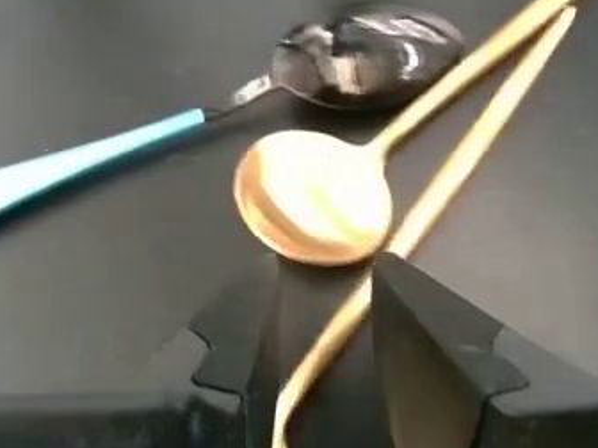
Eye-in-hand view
how far ahead of the gripper tips is the teal-handled spoon located at <56, 178> along its axis
A) 6.1 centimetres
B) 12.5 centimetres
C) 25.8 centimetres
D) 53.1 centimetres
A
Where is the teal-handled spoon located at <56, 178> left-right relative to the gripper fingers, and how far?
A) 7.3 centimetres left
B) 7.3 centimetres right
A
